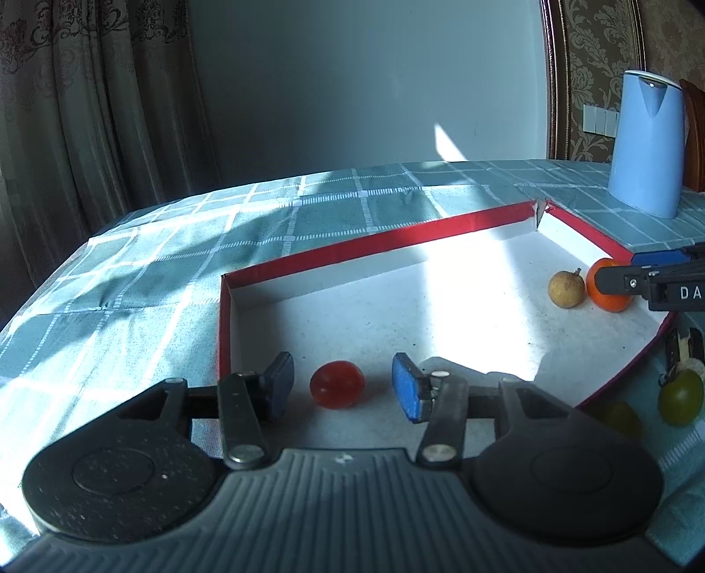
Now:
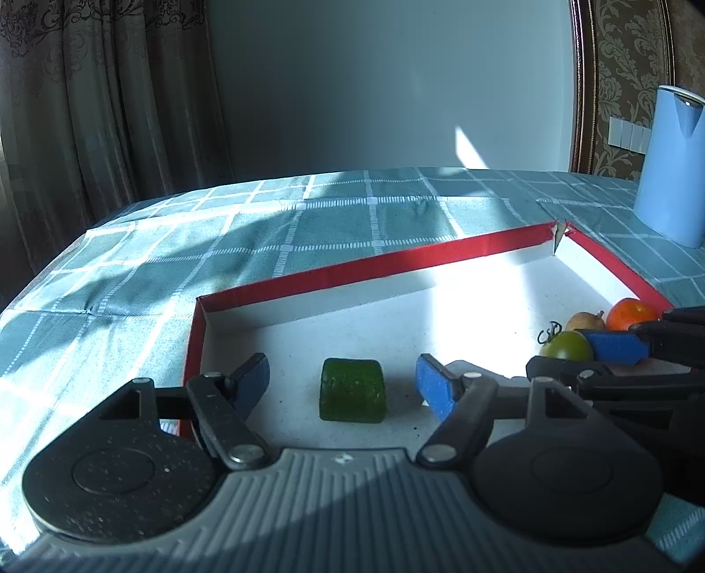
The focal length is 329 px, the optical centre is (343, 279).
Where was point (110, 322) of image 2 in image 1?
[128, 314]
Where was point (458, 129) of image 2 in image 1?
[438, 126]
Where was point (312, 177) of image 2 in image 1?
[303, 178]
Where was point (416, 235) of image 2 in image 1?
[406, 220]
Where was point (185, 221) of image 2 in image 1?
[188, 223]
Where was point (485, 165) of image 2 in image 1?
[464, 158]
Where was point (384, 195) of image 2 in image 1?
[373, 188]
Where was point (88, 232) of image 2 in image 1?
[91, 240]
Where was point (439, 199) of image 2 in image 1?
[423, 189]
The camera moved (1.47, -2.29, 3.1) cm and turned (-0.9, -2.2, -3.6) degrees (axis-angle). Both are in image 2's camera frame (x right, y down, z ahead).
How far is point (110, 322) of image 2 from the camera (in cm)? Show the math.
In image 1: (128, 314)
Lens distortion: too large to triangulate
Estimated depth ≈ 24.3 cm
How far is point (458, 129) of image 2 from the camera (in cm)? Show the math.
In image 1: (438, 126)
Lens distortion: too large to triangulate
Estimated depth ≈ 92.7 cm
